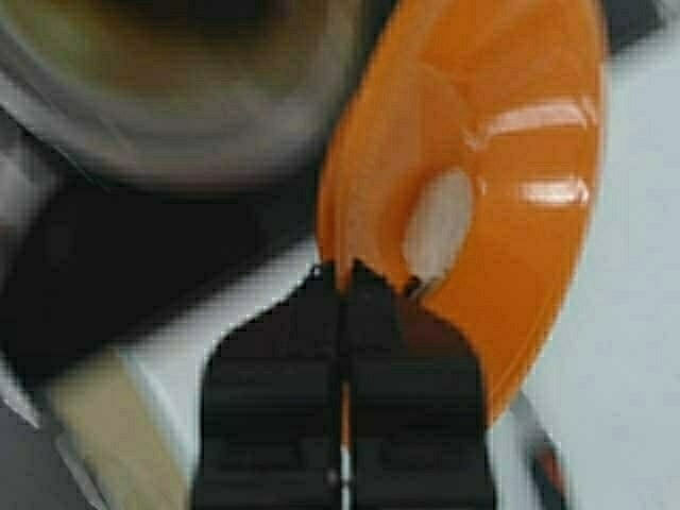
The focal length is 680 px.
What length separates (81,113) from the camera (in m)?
0.26

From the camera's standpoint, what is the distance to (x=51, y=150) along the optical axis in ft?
0.82

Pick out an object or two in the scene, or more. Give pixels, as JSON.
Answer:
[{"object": "orange bowl", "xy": [477, 181]}, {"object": "shrimp", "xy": [439, 222]}]

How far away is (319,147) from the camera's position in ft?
1.07

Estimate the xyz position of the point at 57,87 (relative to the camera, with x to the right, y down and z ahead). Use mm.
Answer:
(-116, -56, 252)

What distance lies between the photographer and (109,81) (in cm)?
26.5

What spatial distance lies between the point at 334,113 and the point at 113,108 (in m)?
0.10

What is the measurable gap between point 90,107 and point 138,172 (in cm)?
3.0

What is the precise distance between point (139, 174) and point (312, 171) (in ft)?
0.28

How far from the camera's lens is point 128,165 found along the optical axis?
26.8 centimetres

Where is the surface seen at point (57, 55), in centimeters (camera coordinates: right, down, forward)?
(-11.6, -6.8, 25.2)

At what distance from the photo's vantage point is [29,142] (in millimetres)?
246

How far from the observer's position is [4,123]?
0.24 metres

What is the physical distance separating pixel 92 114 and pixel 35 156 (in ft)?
0.09

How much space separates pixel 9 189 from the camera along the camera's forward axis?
0.24m
